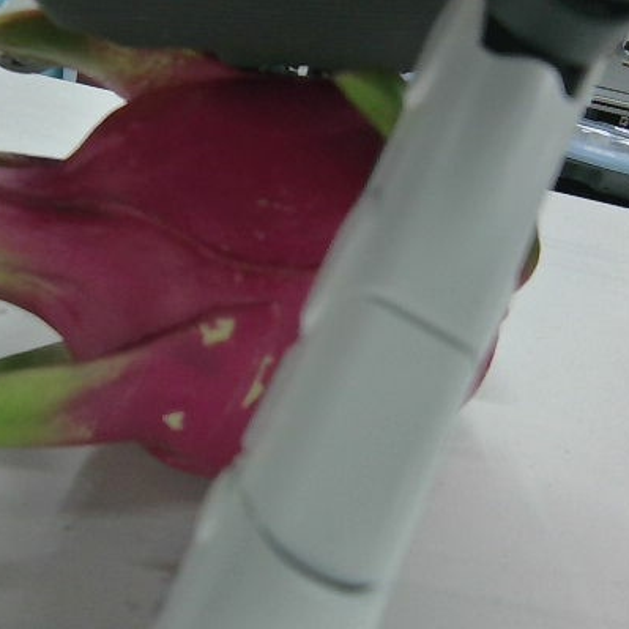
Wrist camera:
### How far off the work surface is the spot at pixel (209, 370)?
Around 5.0 cm.

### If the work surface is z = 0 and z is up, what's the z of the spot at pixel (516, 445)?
Around 0.0 cm.

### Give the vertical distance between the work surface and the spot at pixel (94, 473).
Around 0.0 cm.

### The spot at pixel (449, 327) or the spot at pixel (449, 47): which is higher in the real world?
The spot at pixel (449, 47).

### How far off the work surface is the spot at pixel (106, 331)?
Around 5.2 cm.

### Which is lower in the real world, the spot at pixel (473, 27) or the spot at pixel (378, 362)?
The spot at pixel (378, 362).

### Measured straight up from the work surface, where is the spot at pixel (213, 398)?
Around 4.5 cm.

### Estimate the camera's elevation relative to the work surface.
Around 12.7 cm.

